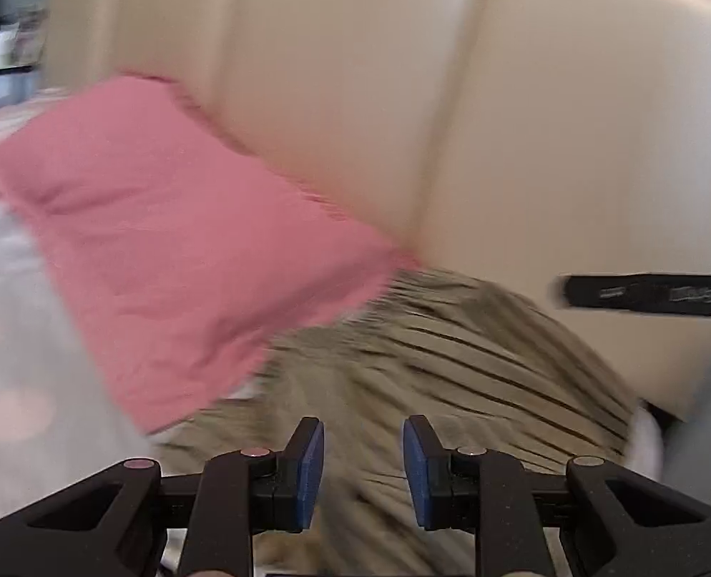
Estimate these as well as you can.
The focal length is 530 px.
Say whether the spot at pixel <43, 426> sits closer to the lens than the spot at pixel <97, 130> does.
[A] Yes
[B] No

[A]

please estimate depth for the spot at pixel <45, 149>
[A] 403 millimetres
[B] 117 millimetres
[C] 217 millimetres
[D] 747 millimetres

[D]

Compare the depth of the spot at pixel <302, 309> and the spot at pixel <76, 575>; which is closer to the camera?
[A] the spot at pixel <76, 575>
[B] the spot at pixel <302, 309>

[A]

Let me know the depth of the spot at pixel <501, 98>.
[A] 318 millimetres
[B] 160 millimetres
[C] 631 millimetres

[C]

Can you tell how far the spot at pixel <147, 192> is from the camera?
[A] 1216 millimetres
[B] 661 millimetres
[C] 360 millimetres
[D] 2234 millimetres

[B]

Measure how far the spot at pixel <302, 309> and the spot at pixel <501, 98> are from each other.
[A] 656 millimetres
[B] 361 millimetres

[B]

